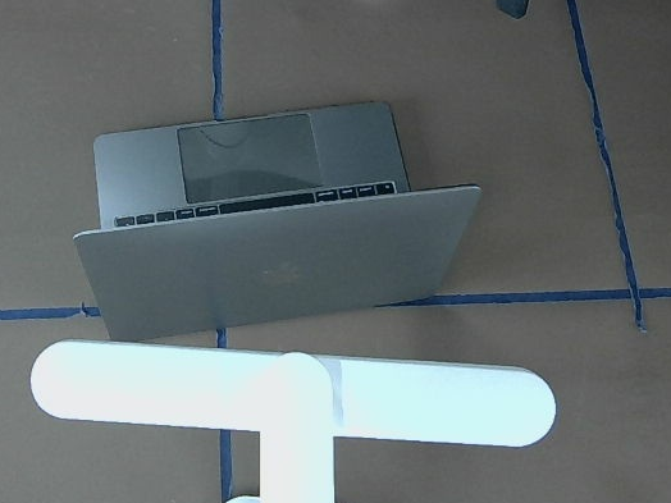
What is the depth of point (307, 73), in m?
0.95
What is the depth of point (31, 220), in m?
0.86
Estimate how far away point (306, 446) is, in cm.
43.9
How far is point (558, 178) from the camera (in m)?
0.91
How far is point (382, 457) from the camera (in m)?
0.78
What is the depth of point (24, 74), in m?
0.93
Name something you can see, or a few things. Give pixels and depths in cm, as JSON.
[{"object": "grey laptop", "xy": [227, 225], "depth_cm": 65.3}]
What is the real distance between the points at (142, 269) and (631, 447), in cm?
47.2
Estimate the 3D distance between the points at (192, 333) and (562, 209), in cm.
39.0
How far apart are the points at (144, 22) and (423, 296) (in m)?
0.42
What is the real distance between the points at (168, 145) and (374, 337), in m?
0.28
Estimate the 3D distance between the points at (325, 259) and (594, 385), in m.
0.30
